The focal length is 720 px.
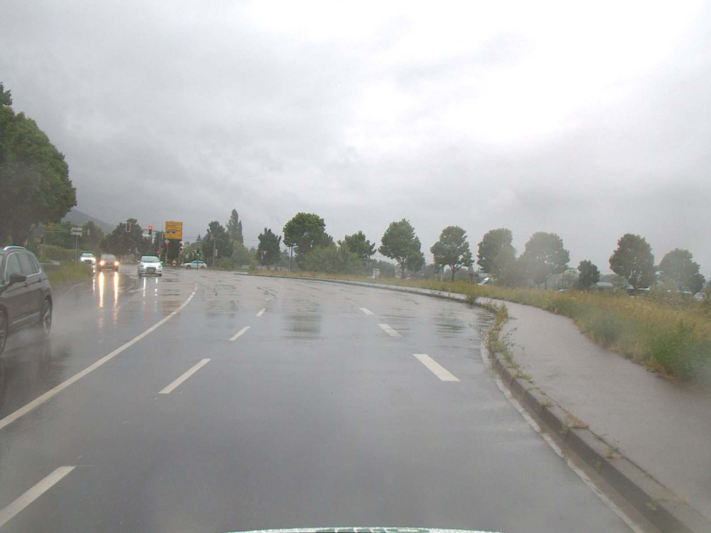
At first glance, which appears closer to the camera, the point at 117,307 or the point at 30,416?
the point at 30,416

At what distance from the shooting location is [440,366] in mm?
11071

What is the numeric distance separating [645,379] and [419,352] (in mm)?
4589

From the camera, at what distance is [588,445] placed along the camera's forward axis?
6.00m

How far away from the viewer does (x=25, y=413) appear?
696cm

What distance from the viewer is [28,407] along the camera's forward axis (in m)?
7.16

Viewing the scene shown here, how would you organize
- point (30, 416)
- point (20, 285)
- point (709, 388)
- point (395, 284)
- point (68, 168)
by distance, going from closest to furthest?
point (30, 416) < point (709, 388) < point (20, 285) < point (395, 284) < point (68, 168)

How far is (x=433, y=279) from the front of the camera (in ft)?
172

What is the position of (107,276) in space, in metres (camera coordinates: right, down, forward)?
(-23.26, 0.92, 66.73)

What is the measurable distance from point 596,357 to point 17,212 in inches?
2071

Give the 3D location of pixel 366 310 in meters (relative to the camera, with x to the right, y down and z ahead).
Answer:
(0.35, 1.34, 23.09)

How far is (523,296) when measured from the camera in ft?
107

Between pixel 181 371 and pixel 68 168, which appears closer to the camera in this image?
pixel 181 371

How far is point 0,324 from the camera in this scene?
1090 centimetres

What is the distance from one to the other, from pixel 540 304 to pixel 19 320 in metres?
22.3

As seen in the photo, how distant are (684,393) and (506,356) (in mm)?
3220

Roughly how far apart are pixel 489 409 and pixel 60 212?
6860 cm

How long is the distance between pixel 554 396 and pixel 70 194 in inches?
2407

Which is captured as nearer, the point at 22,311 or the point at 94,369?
the point at 94,369

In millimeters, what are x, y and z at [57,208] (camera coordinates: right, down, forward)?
(-25459, -4768, 60582)

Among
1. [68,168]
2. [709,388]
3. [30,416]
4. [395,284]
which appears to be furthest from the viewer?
[68,168]

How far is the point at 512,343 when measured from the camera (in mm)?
12325

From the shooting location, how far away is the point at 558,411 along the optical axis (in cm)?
725
